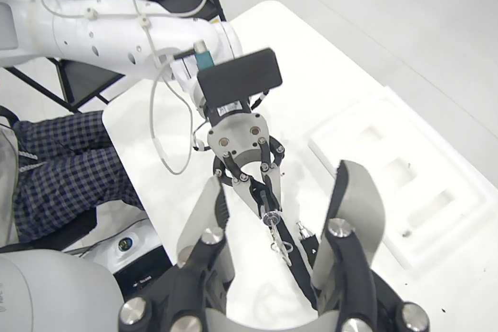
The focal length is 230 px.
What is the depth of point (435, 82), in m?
1.220
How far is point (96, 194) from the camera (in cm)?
65.3
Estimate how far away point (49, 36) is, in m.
0.276
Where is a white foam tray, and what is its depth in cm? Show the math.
Location: (436, 198)
Endpoints: (353, 105), (461, 244)
Size in pixels = √((461 − 353)² + (244 − 105)²) = 176 px
Physical size ≈ 33.5 cm
Distance from the camera = focal length × physical size ÷ size in pixels = 230 × 33.5 ÷ 176 = 43.8 cm
